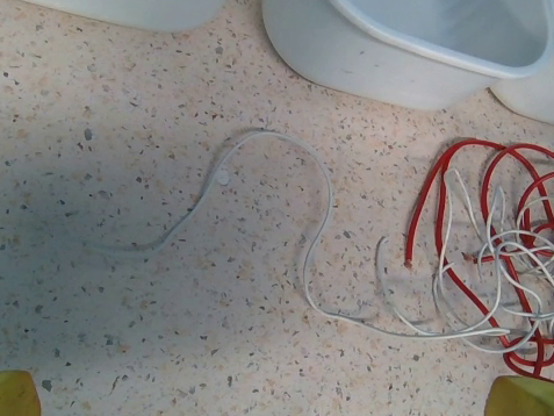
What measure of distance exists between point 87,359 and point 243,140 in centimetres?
12.5

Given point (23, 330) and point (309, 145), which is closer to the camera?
point (23, 330)

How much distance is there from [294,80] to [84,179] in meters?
0.128

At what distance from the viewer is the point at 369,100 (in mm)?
278

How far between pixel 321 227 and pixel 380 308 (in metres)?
0.053

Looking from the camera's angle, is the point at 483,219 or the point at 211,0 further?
the point at 483,219

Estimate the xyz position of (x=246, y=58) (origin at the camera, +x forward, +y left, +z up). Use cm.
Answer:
(24.8, 1.7, 8.0)

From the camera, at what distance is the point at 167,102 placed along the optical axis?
0.219 meters

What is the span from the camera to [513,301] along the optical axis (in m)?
0.281

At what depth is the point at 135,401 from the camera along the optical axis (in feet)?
0.566

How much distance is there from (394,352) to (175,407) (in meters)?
0.115

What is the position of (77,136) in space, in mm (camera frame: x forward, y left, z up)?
(195, 88, 31)

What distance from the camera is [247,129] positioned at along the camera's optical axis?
23.4cm

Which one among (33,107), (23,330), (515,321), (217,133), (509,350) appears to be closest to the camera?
(23,330)

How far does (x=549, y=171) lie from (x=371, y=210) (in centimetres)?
17.0

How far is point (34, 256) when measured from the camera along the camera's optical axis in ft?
0.568

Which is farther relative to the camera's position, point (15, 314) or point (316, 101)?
point (316, 101)

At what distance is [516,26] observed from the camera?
27.6 cm

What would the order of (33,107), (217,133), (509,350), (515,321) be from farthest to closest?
(515,321), (509,350), (217,133), (33,107)

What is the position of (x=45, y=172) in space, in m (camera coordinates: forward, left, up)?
(0.185, 0.097, 0.015)

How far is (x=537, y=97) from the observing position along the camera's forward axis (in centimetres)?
30.8

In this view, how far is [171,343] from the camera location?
18.6cm

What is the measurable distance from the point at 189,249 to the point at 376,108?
14.8cm
